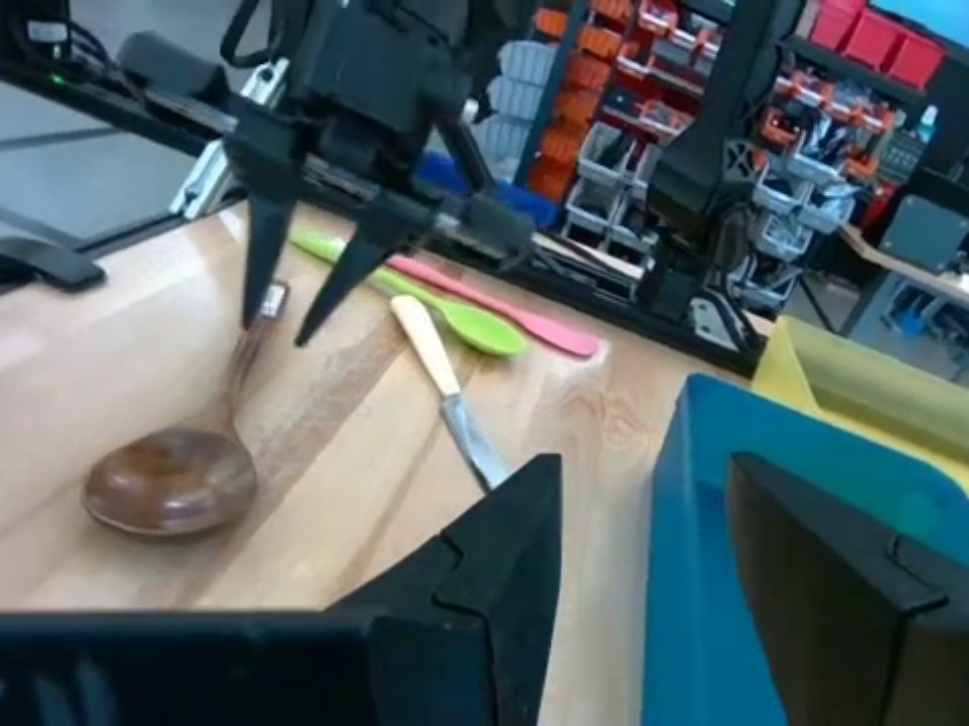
Q: You're looking through the wrist camera. How would you move to aim straight at the wooden spoon at (168,487)?
A: left by 0.168 metres, down by 0.075 metres
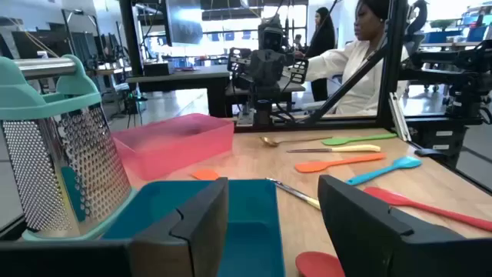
Q: You're looking through the wrist camera. How would you move to aim straight at the grater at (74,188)?
A: left by 0.246 metres, down by 0.119 metres
